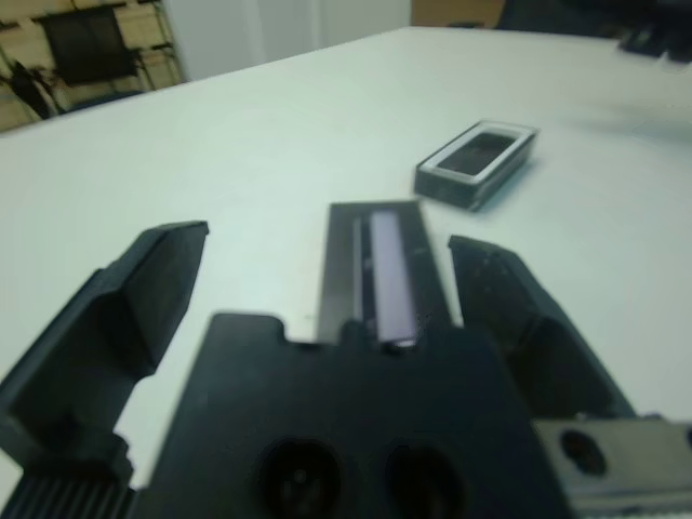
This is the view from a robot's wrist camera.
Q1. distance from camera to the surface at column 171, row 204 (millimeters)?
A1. 257 mm

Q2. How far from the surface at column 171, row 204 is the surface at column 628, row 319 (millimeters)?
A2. 296 mm

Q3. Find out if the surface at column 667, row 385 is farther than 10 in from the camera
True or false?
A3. False

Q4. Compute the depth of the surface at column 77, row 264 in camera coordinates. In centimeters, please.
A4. 20.5 cm

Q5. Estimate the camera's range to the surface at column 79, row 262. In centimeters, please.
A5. 20.7 cm

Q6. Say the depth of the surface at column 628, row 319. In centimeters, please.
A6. 14.5 cm

